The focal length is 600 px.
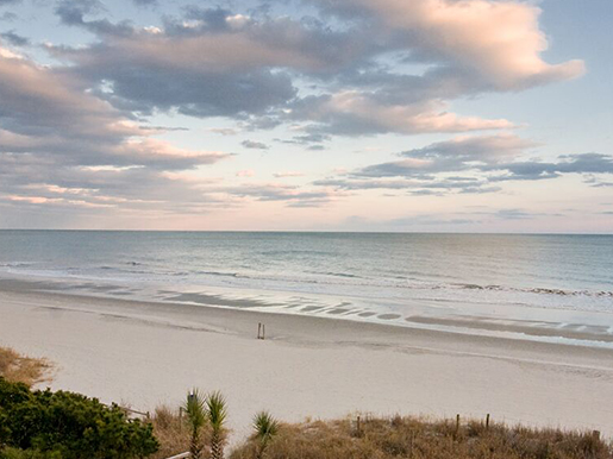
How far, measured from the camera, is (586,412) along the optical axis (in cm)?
2647

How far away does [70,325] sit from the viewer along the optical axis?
4719 centimetres

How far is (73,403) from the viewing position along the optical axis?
18.2m

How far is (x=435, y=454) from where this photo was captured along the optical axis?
69.3ft

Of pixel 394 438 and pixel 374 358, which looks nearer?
pixel 394 438

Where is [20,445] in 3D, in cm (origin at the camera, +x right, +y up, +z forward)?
(-877, -672, 1802)

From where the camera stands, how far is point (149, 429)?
60.5ft

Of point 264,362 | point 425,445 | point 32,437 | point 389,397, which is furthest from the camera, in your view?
point 264,362

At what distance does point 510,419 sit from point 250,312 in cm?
3303

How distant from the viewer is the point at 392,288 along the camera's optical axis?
258ft

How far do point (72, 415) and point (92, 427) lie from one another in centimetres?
75

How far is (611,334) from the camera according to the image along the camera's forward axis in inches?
1775

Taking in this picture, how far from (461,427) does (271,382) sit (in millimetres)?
11127

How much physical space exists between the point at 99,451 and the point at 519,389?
21.3 meters

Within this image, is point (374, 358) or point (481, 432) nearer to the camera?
point (481, 432)

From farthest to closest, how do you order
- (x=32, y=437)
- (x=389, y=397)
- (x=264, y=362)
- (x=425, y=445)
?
(x=264, y=362) > (x=389, y=397) > (x=425, y=445) > (x=32, y=437)

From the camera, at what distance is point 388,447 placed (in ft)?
72.5

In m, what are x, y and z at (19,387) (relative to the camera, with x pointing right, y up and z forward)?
(-9.84, -5.51, 20.30)

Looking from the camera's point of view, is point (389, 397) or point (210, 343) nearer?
point (389, 397)

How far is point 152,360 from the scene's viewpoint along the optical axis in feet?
117

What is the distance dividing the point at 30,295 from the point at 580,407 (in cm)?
5808

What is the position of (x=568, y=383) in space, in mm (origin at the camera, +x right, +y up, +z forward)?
(13999, -8359, 31052)

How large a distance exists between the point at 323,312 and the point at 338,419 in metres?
30.3
